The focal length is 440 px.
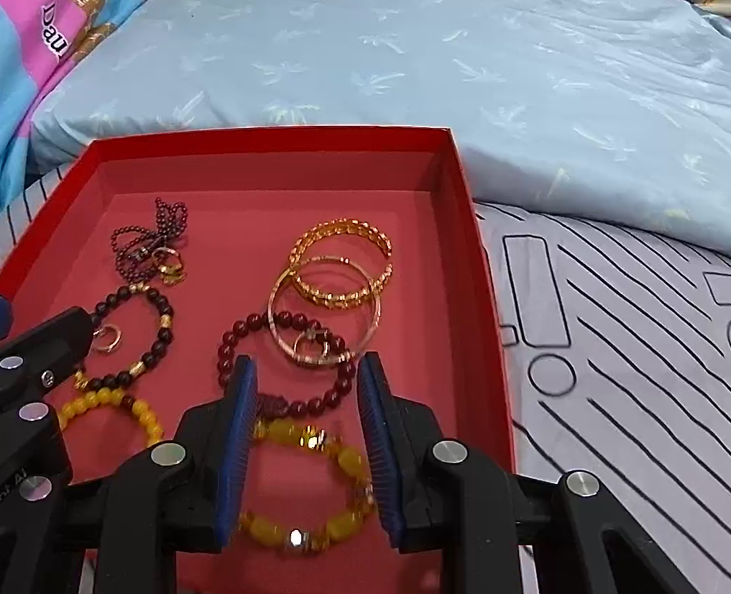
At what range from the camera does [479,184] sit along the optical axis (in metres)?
0.274

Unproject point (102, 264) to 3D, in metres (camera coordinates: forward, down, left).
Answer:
(0.242, -0.018, 0.163)

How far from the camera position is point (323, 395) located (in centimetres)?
19.3

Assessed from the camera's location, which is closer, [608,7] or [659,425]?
[659,425]

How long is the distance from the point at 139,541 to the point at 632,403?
0.714 feet

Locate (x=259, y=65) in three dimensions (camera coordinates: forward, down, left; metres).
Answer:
(0.331, -0.194, 0.086)

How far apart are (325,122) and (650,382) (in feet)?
0.825

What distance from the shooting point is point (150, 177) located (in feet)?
0.897

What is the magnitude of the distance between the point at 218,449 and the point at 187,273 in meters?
0.179

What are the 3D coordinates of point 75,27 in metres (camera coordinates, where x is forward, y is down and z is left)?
(0.347, -0.296, 0.312)

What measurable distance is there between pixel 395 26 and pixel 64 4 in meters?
0.371

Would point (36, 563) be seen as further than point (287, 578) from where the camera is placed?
No

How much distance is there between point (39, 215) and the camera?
204mm

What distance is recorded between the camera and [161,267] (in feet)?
0.769

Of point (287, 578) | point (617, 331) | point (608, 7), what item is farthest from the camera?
point (608, 7)

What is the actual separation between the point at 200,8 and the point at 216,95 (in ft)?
0.948

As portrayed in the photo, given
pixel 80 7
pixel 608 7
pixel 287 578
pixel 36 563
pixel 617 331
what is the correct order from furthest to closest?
pixel 608 7
pixel 80 7
pixel 617 331
pixel 287 578
pixel 36 563

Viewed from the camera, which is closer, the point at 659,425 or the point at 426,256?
the point at 659,425

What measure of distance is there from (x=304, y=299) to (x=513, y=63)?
29.4 centimetres

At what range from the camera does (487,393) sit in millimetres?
163

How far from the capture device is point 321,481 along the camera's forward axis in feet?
0.564

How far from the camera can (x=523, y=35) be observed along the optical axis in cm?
40.1

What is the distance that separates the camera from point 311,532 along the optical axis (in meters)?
0.156
